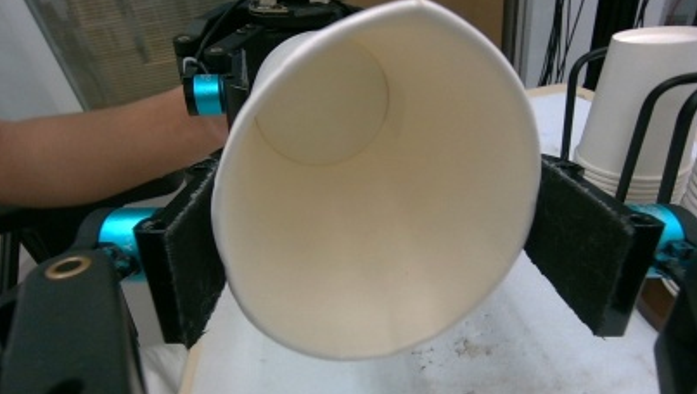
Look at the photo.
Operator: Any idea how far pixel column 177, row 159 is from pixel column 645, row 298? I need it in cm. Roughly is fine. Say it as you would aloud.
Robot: Thirty-six centimetres.
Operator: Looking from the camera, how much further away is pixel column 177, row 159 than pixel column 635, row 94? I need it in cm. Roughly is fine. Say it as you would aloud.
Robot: Nine centimetres.
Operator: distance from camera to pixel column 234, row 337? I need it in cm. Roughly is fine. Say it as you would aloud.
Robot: Twenty-six centimetres.
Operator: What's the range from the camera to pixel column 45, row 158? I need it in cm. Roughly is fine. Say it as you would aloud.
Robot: Thirty-two centimetres.
